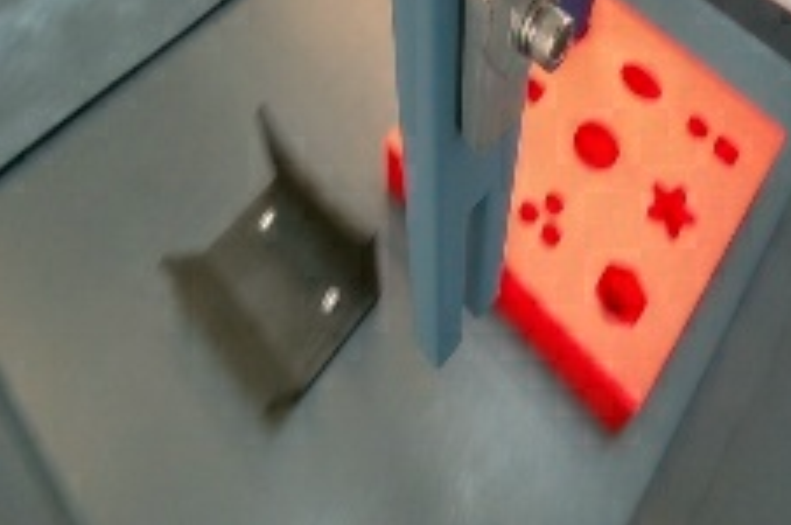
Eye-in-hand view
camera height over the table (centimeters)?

approx. 39.2 centimetres

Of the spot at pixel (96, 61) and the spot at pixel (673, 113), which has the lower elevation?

the spot at pixel (96, 61)

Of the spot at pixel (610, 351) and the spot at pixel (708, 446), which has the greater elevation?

the spot at pixel (610, 351)

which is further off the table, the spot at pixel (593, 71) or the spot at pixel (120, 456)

the spot at pixel (593, 71)

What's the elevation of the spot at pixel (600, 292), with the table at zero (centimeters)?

approx. 4.4 centimetres

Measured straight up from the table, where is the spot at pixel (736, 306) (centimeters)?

approx. 0.0 centimetres

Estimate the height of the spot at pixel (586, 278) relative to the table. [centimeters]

approx. 5.0 centimetres

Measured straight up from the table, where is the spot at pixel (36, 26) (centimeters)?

approx. 4.7 centimetres

